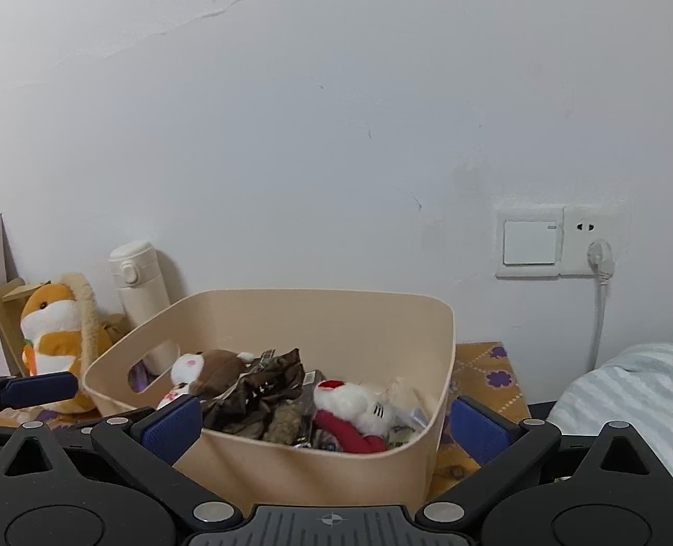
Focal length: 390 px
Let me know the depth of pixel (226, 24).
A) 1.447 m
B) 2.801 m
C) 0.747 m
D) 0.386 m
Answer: D) 0.386 m
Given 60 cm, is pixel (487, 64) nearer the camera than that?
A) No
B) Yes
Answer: B) Yes
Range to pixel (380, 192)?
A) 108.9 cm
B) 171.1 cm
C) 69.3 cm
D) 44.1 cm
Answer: D) 44.1 cm
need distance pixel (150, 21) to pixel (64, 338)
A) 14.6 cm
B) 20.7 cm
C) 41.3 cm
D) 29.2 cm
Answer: C) 41.3 cm
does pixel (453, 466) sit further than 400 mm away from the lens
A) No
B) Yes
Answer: A) No
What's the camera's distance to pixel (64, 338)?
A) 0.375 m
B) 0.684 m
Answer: A) 0.375 m
